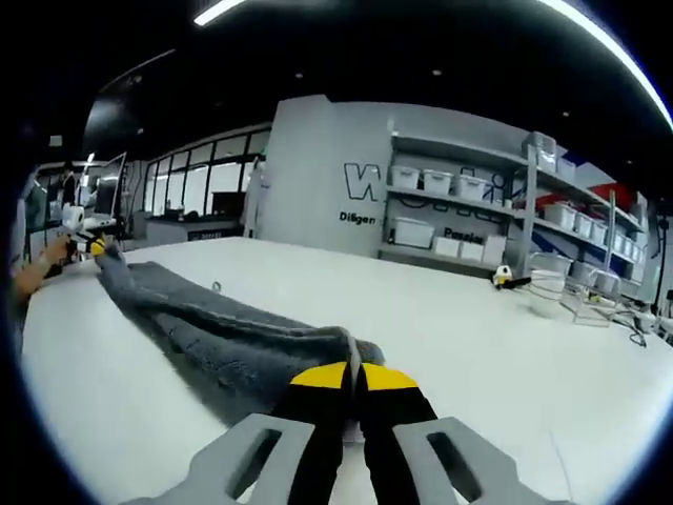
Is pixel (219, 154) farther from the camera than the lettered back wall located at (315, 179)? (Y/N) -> Y
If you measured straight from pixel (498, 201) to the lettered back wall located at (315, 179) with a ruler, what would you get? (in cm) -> 236.4 cm
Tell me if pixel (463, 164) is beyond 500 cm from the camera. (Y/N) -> N
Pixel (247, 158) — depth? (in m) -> 3.494 m
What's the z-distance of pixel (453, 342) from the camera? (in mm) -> 333 mm
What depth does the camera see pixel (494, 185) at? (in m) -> 2.213 m
